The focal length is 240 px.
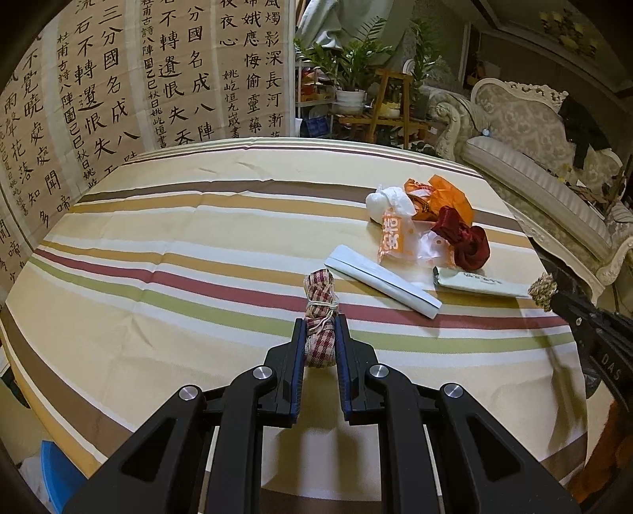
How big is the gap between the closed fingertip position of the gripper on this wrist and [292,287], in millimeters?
53

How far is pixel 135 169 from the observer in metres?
0.36

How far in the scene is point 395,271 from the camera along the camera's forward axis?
18.9cm

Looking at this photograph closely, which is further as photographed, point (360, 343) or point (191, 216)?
point (191, 216)

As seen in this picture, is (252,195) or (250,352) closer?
(250,352)

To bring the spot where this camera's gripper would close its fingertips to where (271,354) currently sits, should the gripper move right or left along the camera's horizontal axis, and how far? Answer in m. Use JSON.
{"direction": "left", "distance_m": 0.019}

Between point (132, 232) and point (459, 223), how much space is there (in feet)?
1.10

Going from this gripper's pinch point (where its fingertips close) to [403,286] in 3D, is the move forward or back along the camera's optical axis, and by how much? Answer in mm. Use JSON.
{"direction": "forward", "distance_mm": 33}

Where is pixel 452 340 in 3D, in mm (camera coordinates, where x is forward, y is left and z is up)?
(147, -94, -53)

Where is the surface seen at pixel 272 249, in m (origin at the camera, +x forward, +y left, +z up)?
(0.202, 0.040, 0.014)

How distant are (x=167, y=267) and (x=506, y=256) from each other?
33.7cm

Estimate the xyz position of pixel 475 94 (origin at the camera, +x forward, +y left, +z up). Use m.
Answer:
(1.435, -1.419, 1.556)

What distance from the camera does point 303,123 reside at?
4.158 feet

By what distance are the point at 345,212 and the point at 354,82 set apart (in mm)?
1214

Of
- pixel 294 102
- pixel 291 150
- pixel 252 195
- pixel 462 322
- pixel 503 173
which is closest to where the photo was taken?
pixel 462 322

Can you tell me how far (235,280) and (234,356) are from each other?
0.200 ft

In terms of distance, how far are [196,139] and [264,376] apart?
96.6cm

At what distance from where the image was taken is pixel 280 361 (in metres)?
0.09

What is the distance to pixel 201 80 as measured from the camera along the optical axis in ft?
1.98

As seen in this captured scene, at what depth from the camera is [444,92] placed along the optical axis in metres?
1.18

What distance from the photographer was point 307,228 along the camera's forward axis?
22.1cm

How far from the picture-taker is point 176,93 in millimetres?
575

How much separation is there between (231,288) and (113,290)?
124 mm

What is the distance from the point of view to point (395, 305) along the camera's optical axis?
0.548ft

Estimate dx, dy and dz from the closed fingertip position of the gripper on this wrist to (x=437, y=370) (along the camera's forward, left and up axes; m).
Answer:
(0.003, -0.076, -0.033)

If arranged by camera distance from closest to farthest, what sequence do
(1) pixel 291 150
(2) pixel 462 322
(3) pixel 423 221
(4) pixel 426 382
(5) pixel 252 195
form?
(4) pixel 426 382, (2) pixel 462 322, (3) pixel 423 221, (5) pixel 252 195, (1) pixel 291 150

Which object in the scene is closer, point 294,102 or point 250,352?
point 250,352
